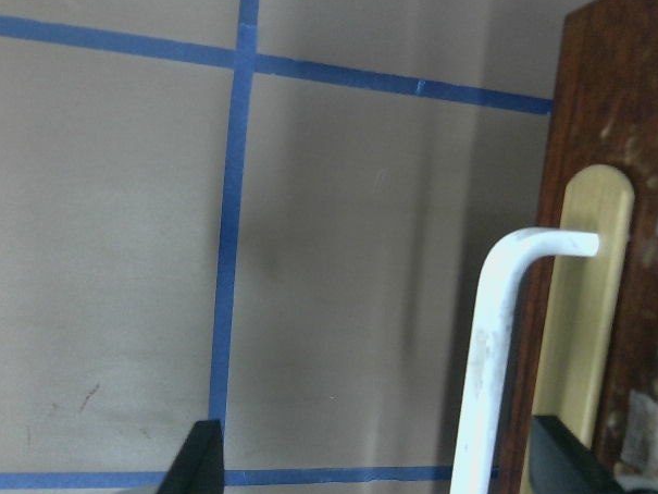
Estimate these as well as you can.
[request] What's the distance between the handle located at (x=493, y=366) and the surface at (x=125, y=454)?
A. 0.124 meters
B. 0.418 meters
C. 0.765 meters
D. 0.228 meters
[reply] D.
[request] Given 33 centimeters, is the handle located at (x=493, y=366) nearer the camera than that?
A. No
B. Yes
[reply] B.
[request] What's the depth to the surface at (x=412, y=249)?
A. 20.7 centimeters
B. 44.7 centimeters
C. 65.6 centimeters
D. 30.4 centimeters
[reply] D.
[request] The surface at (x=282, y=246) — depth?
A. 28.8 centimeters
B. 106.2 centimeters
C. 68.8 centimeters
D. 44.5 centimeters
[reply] A.
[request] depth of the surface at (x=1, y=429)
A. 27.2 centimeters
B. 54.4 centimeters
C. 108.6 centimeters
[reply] A.
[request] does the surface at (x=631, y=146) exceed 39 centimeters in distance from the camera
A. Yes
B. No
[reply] B.
